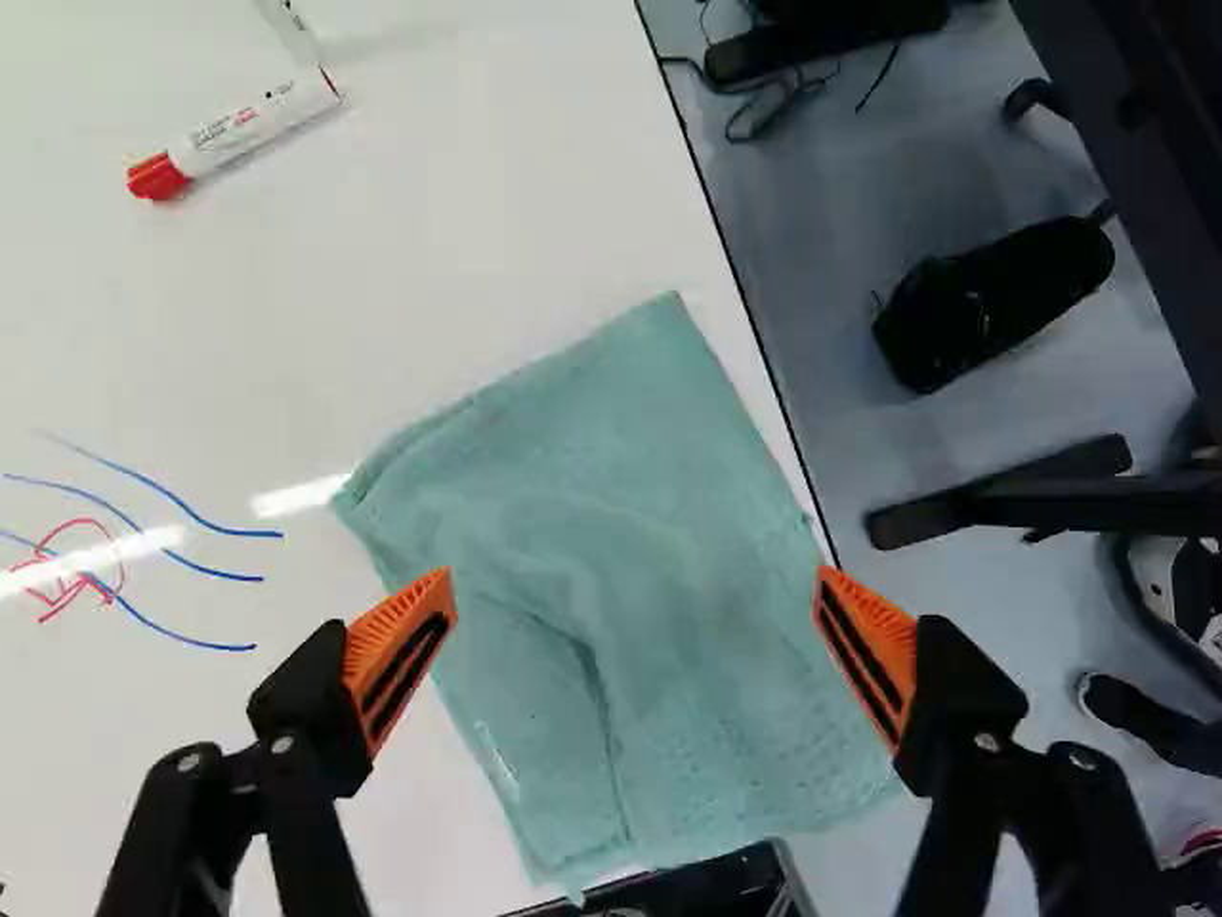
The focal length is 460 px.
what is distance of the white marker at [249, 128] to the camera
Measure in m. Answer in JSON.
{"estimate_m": 0.233}
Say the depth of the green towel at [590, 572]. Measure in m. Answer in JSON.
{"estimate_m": 0.210}
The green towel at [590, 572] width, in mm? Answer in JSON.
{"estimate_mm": 198}
